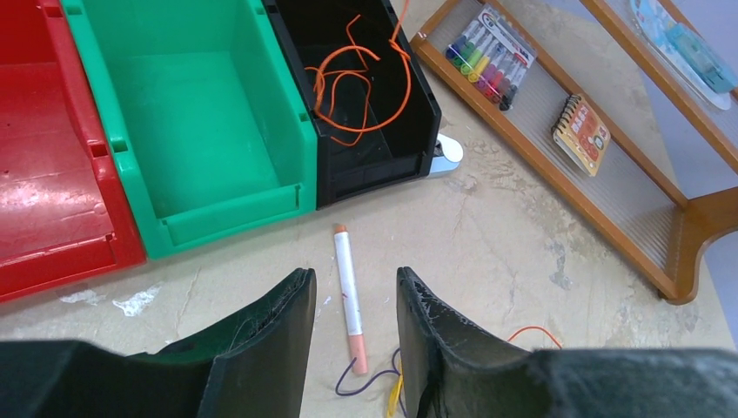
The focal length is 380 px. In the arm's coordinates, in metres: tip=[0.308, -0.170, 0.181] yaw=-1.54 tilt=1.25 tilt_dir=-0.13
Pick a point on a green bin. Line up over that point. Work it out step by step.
Green bin: at (208, 125)
Where the gripper would land: (270, 317)
Offset right in the picture ≈ -0.068 m
Offset up in the picture ≈ 0.150 m
Picture right, in the arm's axes = (cos(yaw), sin(yaw)) = (cos(-1.54), sin(-1.54)) = (0.031, -1.000)
Picture up, in the arm's axes = (-sin(yaw), cos(yaw)) = (1.000, 0.031)
Move = offset right × picture right + offset up × picture up = -0.068 × (0.031, -1.000) + 0.150 × (1.000, 0.031) = (0.148, 0.073) m
New position = tip + move = (0.308, -0.170) + (0.148, 0.073) = (0.456, -0.097) m
Distance to move = √(0.148² + 0.073²) = 0.165 m
Lined up before the move (within 0.02 m)? 0.165 ≥ 0.02, so no
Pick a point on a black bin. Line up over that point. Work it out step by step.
Black bin: at (403, 138)
Where the gripper would land: (270, 317)
Offset right in the picture ≈ 0.102 m
Offset up in the picture ≈ 0.168 m
Picture right, in the arm's axes = (cos(yaw), sin(yaw)) = (cos(-1.54), sin(-1.54)) = (0.031, -1.000)
Picture up, in the arm's axes = (-sin(yaw), cos(yaw)) = (1.000, 0.031)
Move = offset right × picture right + offset up × picture up = 0.102 × (0.031, -1.000) + 0.168 × (1.000, 0.031) = (0.171, -0.097) m
New position = tip + move = (0.308, -0.170) + (0.171, -0.097) = (0.479, -0.267) m
Distance to move = √(0.171² + (-0.097)²) = 0.197 m
Lined up before the move (within 0.02 m)? 0.197 ≥ 0.02, so no
